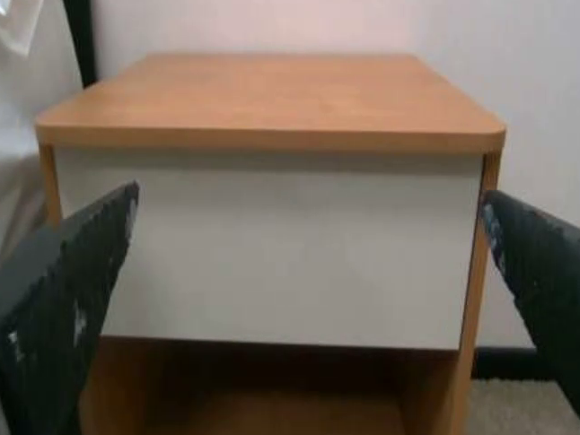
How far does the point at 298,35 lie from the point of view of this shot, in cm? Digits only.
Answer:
63.9
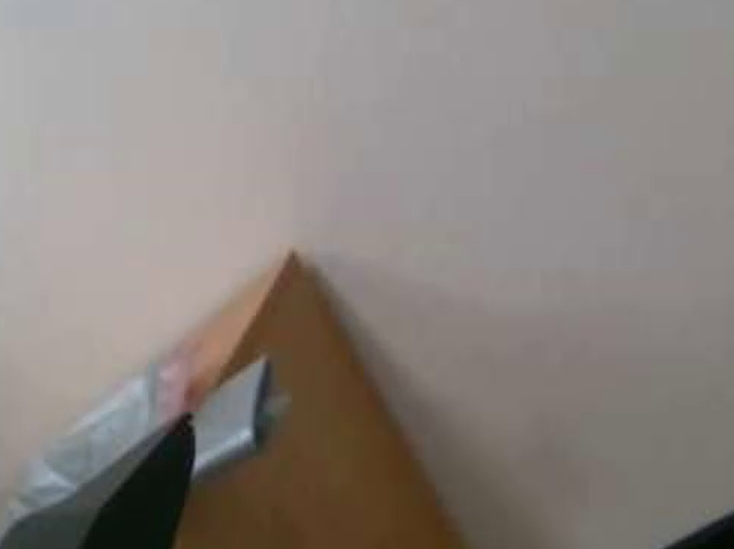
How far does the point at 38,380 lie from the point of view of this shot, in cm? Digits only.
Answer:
78.9
